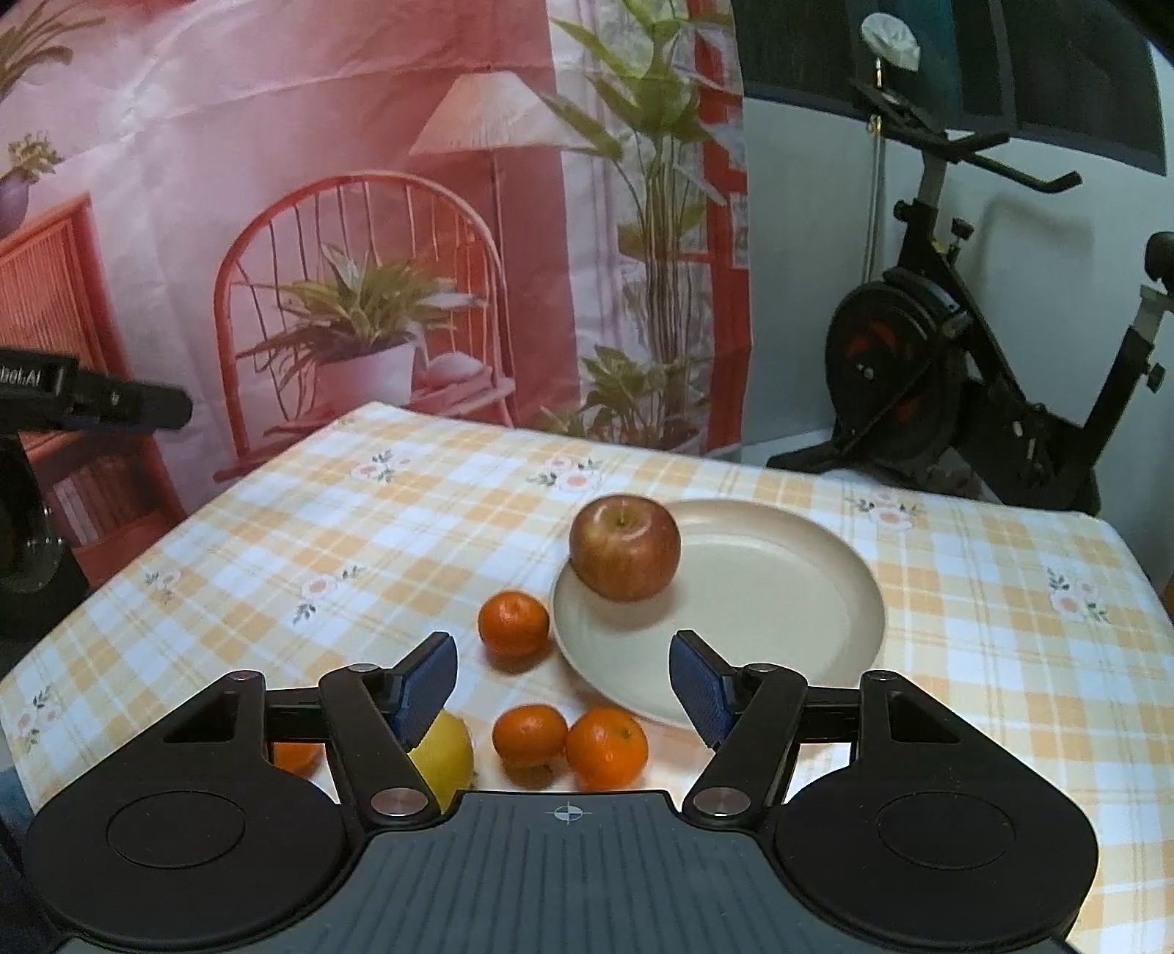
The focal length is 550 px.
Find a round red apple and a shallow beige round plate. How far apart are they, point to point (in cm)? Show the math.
Round red apple: pixel (624, 547), depth ~ 30.2 cm
Shallow beige round plate: pixel (778, 588), depth ~ 32.8 cm
Gap in the image plane ~ 10.7 cm
Depth gap = 32.8 - 30.2 = 2.6 cm
Distance = sqrt(gap in the image plane**2 + depth gap**2) = sqrt(10.7**2 + 2.6**2) = 11.0 cm
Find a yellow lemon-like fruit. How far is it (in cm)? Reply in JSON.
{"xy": [445, 756], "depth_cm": 21.1}
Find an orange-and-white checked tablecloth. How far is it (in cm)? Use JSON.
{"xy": [367, 529], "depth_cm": 43.6}
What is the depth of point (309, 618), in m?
0.348
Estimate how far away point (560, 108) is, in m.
0.640
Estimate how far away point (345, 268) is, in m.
0.624
